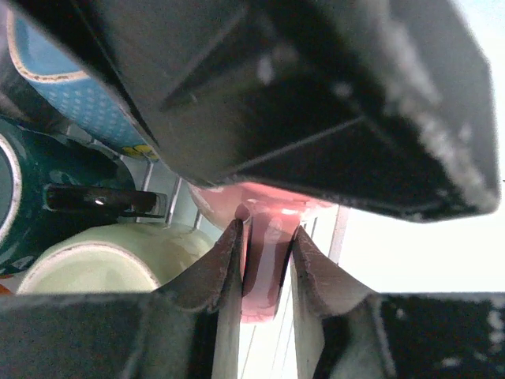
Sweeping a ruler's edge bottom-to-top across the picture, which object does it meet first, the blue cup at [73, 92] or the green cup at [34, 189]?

the green cup

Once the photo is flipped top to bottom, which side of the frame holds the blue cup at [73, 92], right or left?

left

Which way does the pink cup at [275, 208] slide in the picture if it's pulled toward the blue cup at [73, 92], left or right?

left

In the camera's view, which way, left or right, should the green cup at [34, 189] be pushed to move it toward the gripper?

right

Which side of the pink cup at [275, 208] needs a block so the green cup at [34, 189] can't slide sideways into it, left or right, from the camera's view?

left

